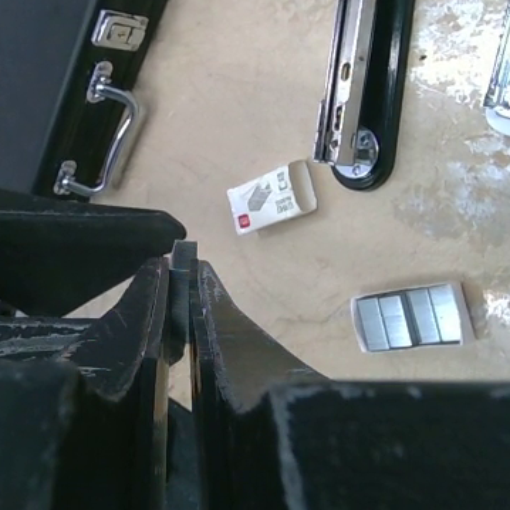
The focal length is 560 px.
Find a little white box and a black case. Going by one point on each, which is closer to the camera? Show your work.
Little white box: at (273, 198), depth ≈ 33.4 cm
Black case: at (60, 43), depth ≈ 43.7 cm
Compare the depths: 33.4 < 43.7
Closer: little white box
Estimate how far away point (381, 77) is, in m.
0.283
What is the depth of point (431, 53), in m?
0.274
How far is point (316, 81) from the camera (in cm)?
32.7
